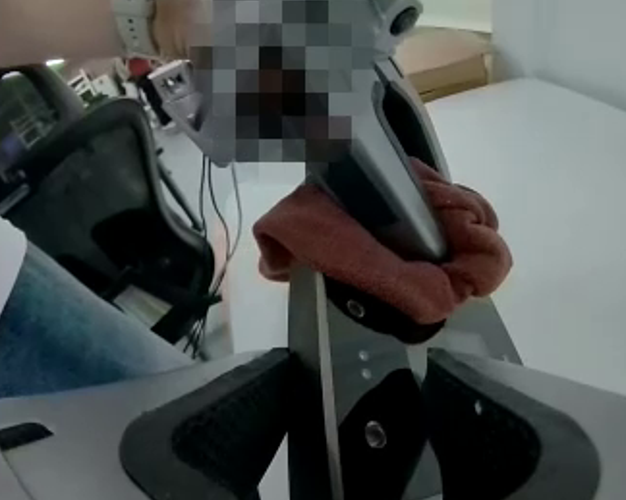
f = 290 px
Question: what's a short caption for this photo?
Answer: reddish-brown cloth above a white table

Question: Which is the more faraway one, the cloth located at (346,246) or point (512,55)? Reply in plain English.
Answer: Point (512,55), I'd say.

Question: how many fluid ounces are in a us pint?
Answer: 16 fluid ounces

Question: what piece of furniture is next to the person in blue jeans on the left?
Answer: a black office chair is next to the person in jeans.

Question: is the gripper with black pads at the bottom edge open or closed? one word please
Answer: open

